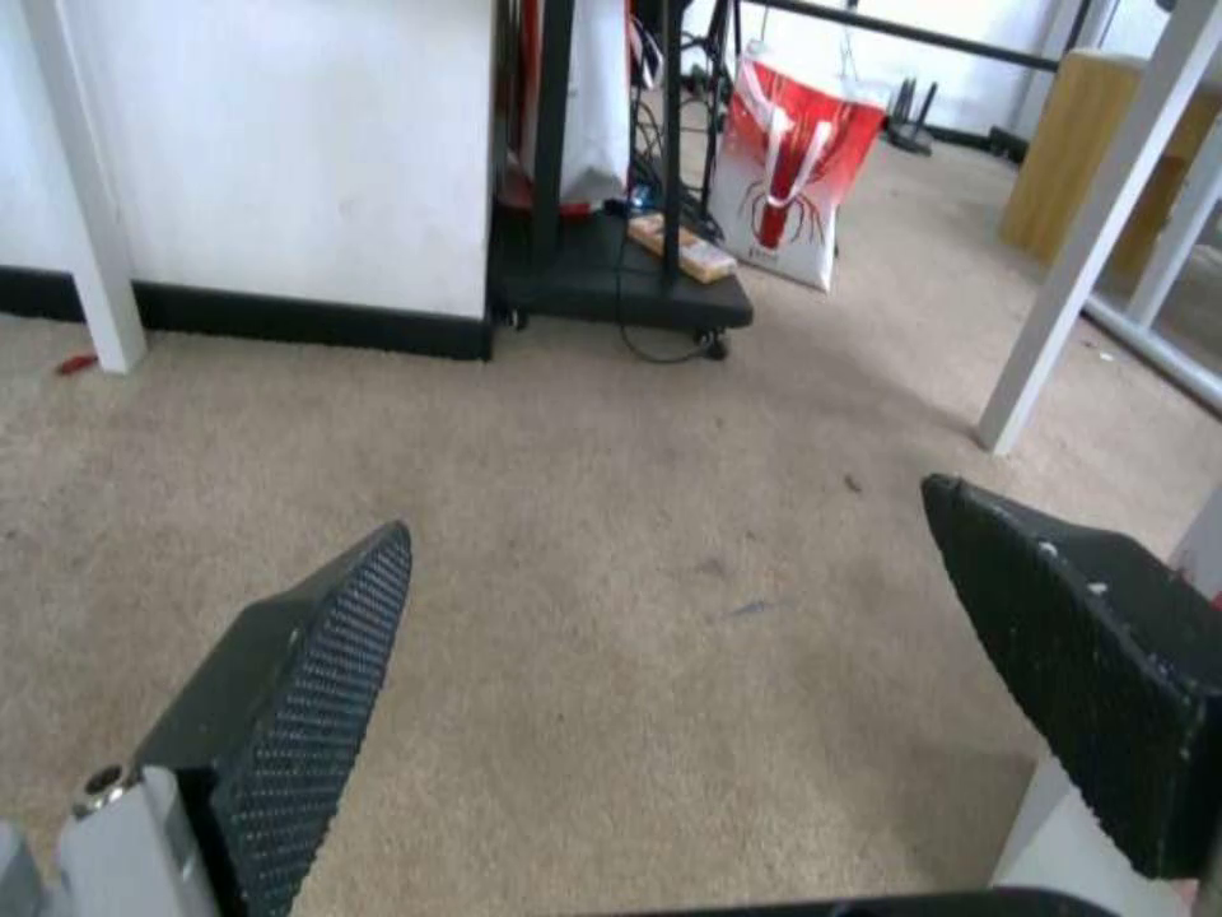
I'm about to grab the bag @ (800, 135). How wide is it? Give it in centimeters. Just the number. 26
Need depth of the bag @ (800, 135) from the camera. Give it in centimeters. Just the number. 117
